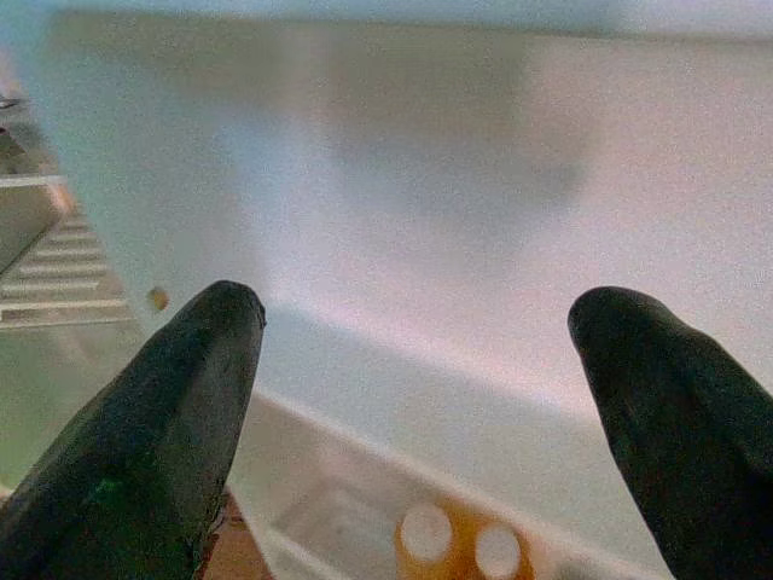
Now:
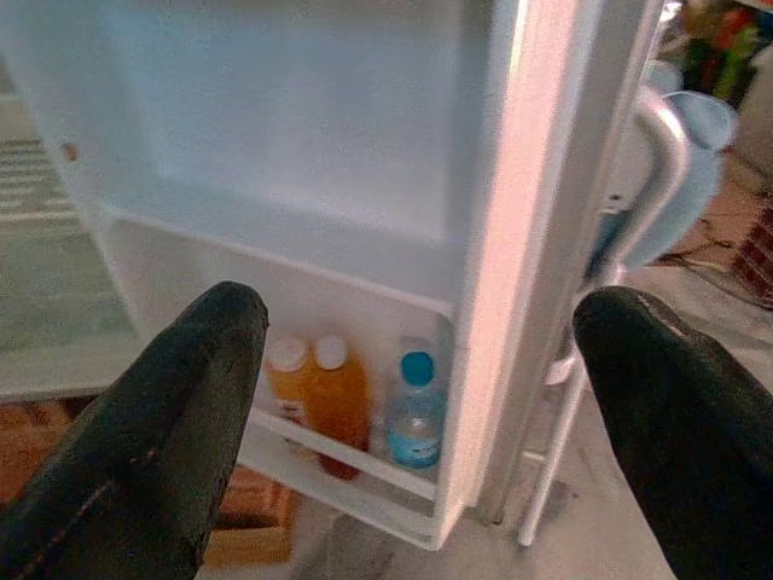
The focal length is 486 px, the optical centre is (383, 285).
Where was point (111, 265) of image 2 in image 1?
hidden
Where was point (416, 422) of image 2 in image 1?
out of view
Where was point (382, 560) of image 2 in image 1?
out of view
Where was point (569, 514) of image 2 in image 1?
out of view
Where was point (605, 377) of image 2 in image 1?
on the gripper
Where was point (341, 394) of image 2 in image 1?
out of view
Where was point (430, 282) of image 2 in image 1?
out of view
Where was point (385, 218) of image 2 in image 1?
hidden
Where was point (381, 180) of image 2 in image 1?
hidden
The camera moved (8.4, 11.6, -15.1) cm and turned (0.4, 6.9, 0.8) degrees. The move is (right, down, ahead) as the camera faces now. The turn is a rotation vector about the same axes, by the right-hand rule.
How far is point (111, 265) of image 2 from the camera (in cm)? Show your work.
In image 1: hidden, so can't triangulate
Depth: about 44.1 cm
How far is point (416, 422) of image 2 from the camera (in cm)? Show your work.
In image 1: out of view, so can't triangulate
Depth: about 44.5 cm
